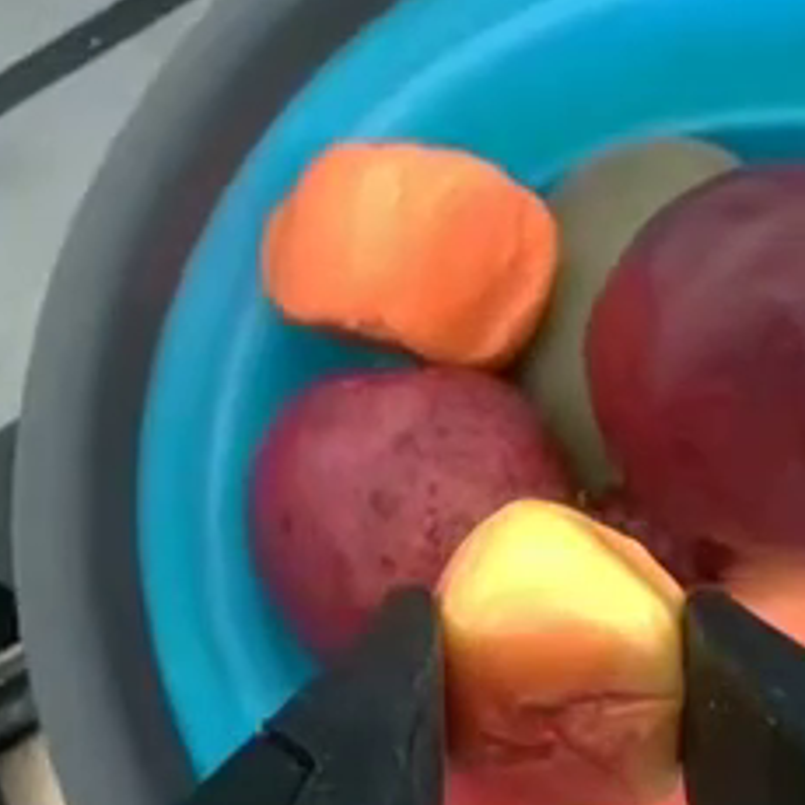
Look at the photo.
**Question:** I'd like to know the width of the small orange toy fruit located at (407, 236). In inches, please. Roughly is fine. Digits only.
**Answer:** 1

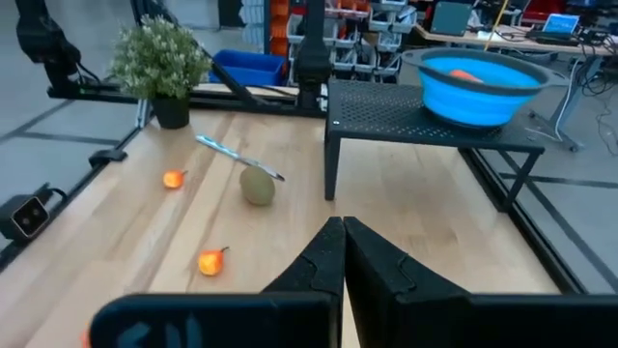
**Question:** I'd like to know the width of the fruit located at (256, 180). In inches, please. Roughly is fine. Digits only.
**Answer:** 2

